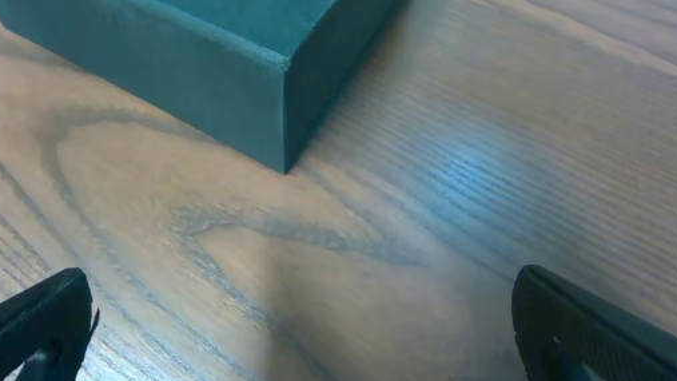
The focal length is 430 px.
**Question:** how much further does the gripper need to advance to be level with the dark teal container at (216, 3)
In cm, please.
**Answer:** The dark teal container at (216, 3): 9.8 cm.

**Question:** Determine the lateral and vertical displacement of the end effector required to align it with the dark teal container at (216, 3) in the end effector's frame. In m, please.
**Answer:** It's 0.030 m left and 0.051 m up in the gripper's frame.

